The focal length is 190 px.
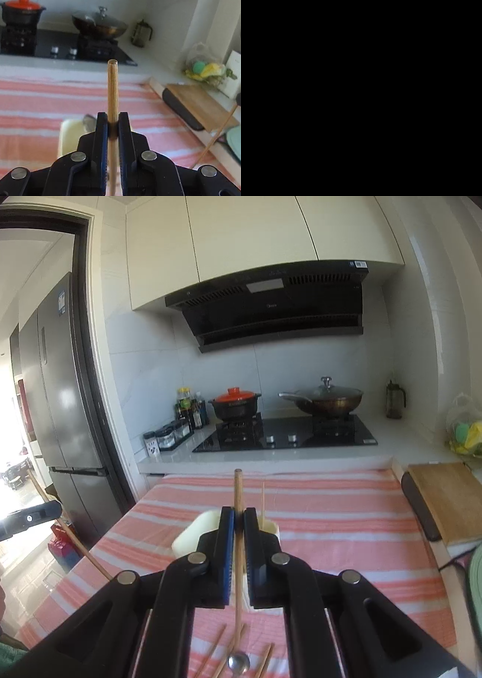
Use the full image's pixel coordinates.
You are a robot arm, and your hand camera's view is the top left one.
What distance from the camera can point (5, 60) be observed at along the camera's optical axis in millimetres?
640

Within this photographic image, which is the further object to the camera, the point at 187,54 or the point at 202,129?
the point at 187,54

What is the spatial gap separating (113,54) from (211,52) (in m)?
0.580

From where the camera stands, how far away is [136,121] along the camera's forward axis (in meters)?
0.672

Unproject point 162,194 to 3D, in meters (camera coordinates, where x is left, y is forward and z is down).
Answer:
(-0.015, 0.061, 0.034)

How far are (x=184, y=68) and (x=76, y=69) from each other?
0.667 metres

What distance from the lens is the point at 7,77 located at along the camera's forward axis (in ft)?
2.086

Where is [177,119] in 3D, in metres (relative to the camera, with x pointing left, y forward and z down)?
(-0.233, 0.758, 0.093)

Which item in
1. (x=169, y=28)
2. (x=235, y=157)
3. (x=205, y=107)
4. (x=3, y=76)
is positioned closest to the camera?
(x=235, y=157)

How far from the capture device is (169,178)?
0.225 feet

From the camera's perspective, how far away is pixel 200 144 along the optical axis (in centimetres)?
65.6

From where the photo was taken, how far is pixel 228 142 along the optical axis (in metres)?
0.575

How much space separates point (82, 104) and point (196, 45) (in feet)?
2.457

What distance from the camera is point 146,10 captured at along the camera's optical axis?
4.266ft

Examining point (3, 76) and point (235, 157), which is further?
point (3, 76)

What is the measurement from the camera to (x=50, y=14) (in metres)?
1.085

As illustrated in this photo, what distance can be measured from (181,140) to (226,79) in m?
0.561
